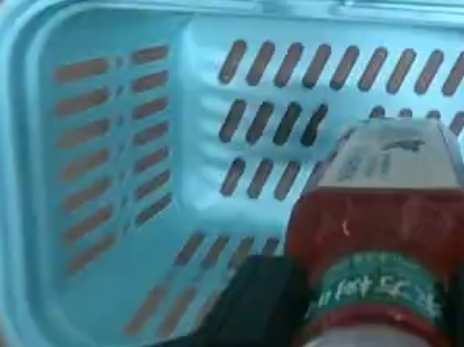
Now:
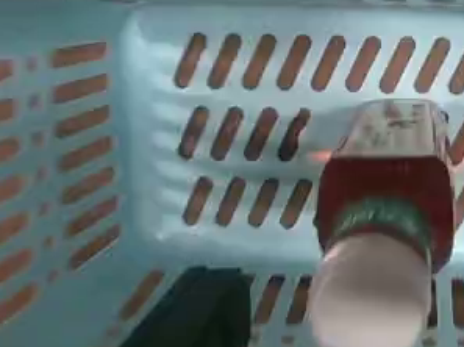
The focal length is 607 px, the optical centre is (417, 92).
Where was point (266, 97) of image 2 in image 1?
[293, 94]
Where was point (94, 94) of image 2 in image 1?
[158, 87]
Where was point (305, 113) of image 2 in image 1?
[324, 107]
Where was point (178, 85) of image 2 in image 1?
[222, 81]
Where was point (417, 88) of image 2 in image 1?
[417, 90]
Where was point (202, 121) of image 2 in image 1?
[240, 111]
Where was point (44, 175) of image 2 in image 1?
[123, 149]
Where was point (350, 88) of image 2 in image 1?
[362, 88]
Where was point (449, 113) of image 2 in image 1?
[441, 111]
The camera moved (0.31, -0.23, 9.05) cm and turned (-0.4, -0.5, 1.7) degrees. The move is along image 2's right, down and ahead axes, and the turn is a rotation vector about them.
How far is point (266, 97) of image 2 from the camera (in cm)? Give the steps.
In image 1: (293, 94)
Lens distortion: small
Corrected for the turn = (293, 94) rotated by (0.4, 0.5, -1.7) degrees = (299, 93)
Parallax in x = 299 − 266 = 33 px
Pixels from centre = 299 − 417 = -118 px
Depth = (focal length × move right − pixels from centre × move ahead) ÷ parallax = (607 × 0.31 − (-118) × 9.05) ÷ 33 = (188.17 − (-1067.9)) ÷ 33 = 1256.07 ÷ 33 = 38.1 cm
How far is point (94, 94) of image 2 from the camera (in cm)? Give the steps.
In image 1: (158, 87)
Lens distortion: small
Corrected for the turn = (158, 87) rotated by (0.4, 0.5, -1.7) degrees = (164, 90)
Parallax in x = 164 − 94 = 70 px
Pixels from centre = 164 − 417 = -253 px
Depth = (focal length × move right − pixels from centre × move ahead) ÷ parallax = (607 × 0.31 − (-253) × 9.05) ÷ 70 = (188.17 − (-2289.65)) ÷ 70 = 2477.82 ÷ 70 = 35.4 cm
